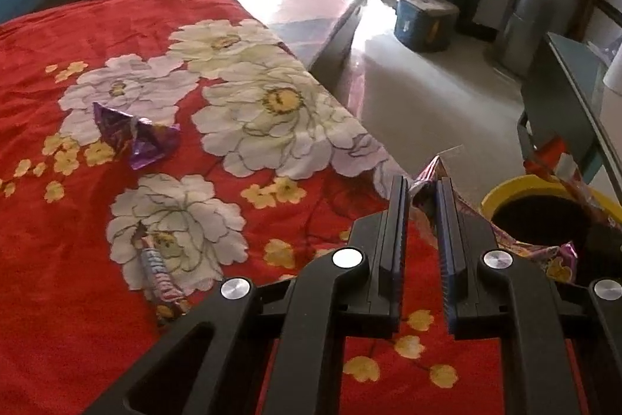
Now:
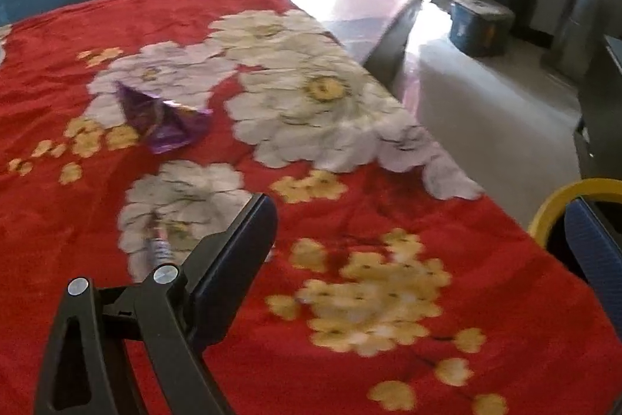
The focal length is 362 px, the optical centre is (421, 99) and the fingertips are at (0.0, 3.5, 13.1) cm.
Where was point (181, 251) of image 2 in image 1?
[168, 258]
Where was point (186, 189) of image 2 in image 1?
[165, 201]
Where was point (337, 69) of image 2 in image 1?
[292, 81]
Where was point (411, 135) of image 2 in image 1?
[361, 143]
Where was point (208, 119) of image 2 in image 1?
[178, 133]
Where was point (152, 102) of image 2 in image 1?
[127, 121]
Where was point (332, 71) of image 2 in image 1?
[287, 83]
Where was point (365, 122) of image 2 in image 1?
[320, 132]
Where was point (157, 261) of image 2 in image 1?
[151, 269]
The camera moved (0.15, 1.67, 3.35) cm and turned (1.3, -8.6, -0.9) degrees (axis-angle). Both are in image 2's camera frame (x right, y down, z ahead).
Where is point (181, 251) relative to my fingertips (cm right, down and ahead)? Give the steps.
In image 1: (168, 258)
Lens distortion: too large to triangulate
Depth ≈ 16.2 cm
Right of the camera ≈ -13.9 cm
Down from the camera ≈ 8.8 cm
From the fingertips = (right, down, depth) - fingertips = (-13.9, 8.8, 16.2) - (0.0, 3.5, 13.1) = (-13.9, 5.3, 3.1) cm
Between the fingers? no
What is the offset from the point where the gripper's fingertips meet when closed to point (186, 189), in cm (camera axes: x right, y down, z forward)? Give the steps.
In image 1: (165, 201)
Lens distortion: too large to triangulate
Depth ≈ 19.8 cm
Right of the camera ≈ -15.6 cm
Down from the camera ≈ 6.0 cm
From the fingertips = (right, down, depth) - fingertips = (-15.6, 6.0, 19.8) - (0.0, 3.5, 13.1) = (-15.6, 2.5, 6.7) cm
Between the fingers? no
